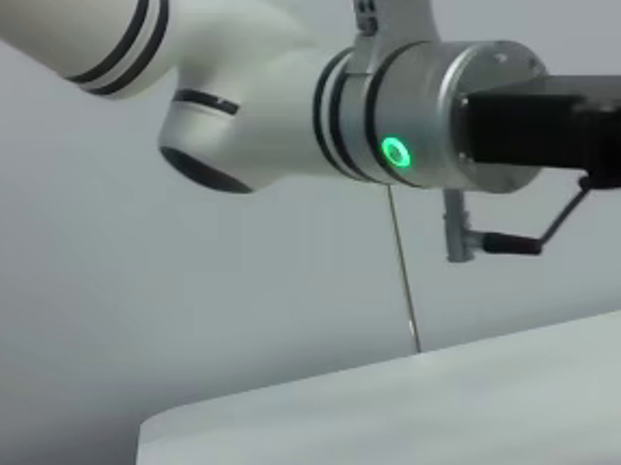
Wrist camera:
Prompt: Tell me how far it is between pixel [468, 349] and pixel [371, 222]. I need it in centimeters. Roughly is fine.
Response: 10 cm

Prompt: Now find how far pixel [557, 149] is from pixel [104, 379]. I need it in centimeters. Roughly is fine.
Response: 47 cm

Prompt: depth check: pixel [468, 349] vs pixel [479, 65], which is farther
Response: pixel [468, 349]

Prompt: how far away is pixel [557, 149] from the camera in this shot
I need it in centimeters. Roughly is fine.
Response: 43 cm

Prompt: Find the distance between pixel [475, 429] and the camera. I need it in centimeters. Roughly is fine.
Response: 68 cm

